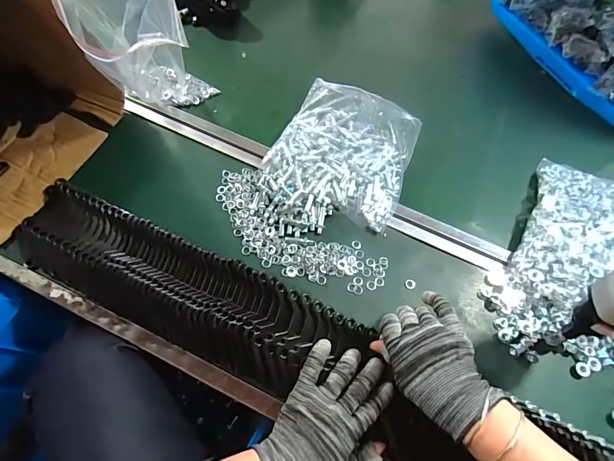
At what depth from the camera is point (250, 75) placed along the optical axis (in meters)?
0.657

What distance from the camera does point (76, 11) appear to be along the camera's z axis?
1.438 feet

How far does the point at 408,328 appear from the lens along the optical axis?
39.6 cm

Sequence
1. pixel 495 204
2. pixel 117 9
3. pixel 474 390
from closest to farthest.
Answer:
pixel 474 390 → pixel 117 9 → pixel 495 204

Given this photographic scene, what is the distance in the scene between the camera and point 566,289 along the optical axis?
46.8 centimetres

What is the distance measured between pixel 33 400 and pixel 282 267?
308 millimetres

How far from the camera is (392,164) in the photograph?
0.551 metres

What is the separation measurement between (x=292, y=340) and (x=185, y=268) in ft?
0.502

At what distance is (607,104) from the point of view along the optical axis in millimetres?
638

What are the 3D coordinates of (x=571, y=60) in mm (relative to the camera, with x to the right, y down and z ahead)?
(474, -305, 676)

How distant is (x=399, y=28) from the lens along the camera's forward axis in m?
0.751

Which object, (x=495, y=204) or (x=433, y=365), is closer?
(x=433, y=365)

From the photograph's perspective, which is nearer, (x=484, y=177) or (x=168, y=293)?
(x=168, y=293)

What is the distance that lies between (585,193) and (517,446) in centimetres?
39.2

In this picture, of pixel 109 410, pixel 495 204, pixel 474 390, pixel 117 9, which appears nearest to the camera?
pixel 474 390

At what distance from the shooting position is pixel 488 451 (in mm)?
330

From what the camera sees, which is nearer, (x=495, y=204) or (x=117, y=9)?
(x=117, y=9)

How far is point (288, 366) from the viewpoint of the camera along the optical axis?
425 mm

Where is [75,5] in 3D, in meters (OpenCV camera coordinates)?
(-0.269, -0.261, 0.437)

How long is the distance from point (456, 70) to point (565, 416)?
22.11 inches

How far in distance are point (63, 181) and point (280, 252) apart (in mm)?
311

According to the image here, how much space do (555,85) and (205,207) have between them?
0.668 meters

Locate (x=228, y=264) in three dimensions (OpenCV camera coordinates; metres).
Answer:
(-0.094, 0.041, 0.449)
